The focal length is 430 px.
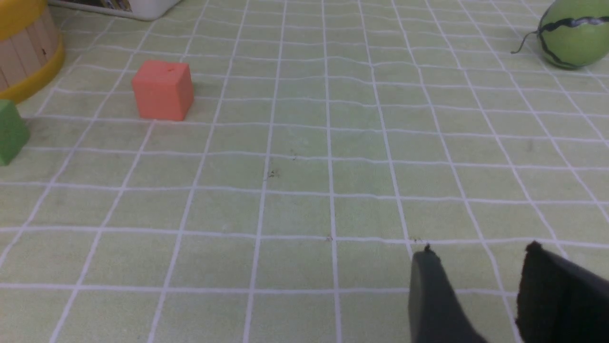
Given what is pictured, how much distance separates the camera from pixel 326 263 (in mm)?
245

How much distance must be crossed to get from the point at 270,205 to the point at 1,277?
0.150m

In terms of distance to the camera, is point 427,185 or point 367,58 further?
point 367,58

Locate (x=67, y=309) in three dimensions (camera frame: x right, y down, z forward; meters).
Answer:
(-0.122, 0.065, 0.215)

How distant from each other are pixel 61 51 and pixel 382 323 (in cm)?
36.1

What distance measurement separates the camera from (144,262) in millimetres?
240

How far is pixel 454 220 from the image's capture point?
27.4cm

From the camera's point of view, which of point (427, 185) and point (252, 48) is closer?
point (427, 185)

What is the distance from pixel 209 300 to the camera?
22.4 centimetres

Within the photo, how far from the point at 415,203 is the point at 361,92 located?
14.3cm

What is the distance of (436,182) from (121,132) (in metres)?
0.234

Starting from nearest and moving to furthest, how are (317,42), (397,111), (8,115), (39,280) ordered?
(39,280)
(8,115)
(397,111)
(317,42)

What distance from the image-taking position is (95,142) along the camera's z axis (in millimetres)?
315

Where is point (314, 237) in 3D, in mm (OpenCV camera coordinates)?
(0, 35, 259)

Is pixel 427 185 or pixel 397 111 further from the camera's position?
pixel 397 111

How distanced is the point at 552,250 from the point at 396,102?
0.581ft

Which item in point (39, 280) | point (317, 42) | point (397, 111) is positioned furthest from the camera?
point (317, 42)

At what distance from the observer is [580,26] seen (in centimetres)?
39.0

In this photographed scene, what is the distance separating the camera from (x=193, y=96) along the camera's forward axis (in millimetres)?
363

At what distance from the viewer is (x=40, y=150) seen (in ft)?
1.000

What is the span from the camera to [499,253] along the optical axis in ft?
0.835

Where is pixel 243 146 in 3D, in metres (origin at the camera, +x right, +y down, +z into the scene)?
(-0.052, -0.025, 0.323)
